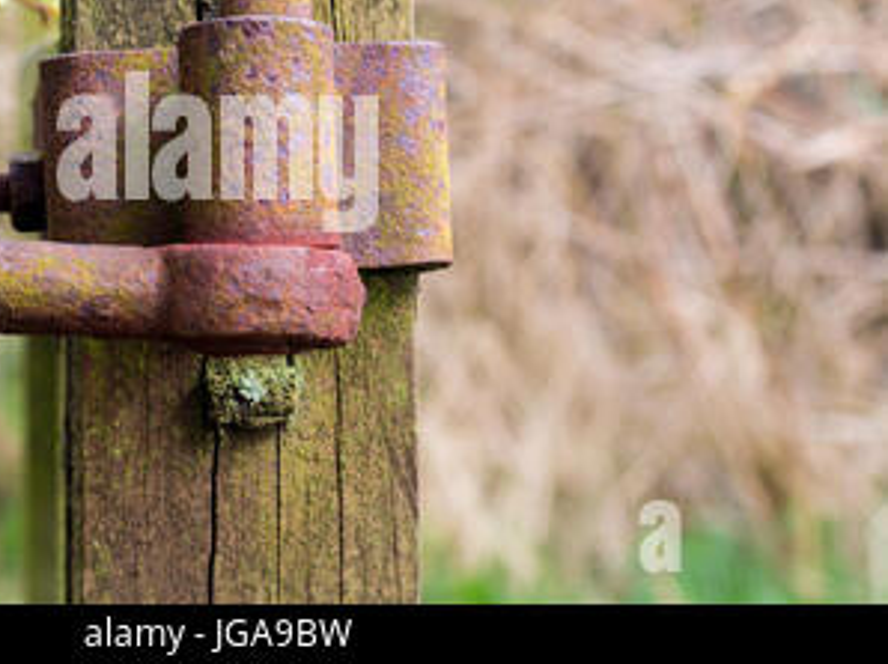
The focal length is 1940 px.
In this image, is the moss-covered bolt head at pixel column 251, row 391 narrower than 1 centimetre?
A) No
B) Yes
A)
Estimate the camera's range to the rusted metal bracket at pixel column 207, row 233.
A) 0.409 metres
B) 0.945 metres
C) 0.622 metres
A)
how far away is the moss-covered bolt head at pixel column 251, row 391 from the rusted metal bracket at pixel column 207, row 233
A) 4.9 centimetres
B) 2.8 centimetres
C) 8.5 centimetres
A)
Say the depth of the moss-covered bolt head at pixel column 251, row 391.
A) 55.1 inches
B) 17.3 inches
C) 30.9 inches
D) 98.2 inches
B)
